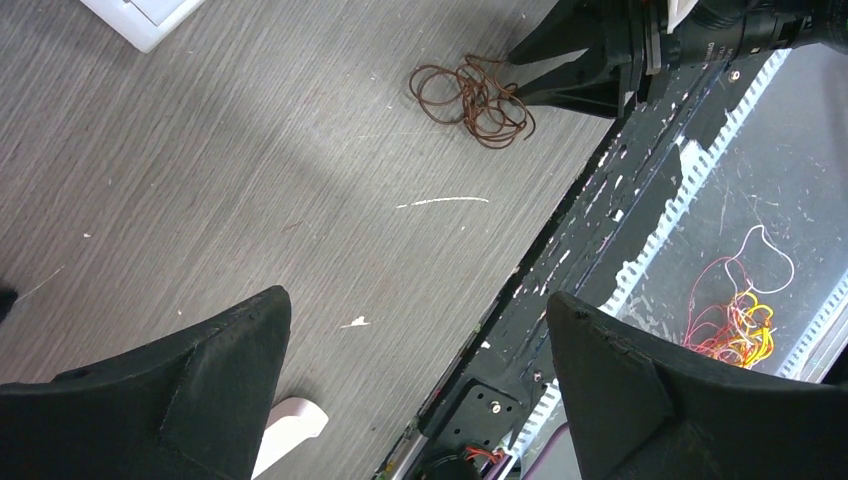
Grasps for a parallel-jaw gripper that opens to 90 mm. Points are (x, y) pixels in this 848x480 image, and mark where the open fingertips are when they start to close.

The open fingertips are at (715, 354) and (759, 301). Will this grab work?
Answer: Yes

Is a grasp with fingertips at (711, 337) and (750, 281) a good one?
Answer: No

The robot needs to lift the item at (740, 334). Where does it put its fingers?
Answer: [[725, 359], [760, 296]]

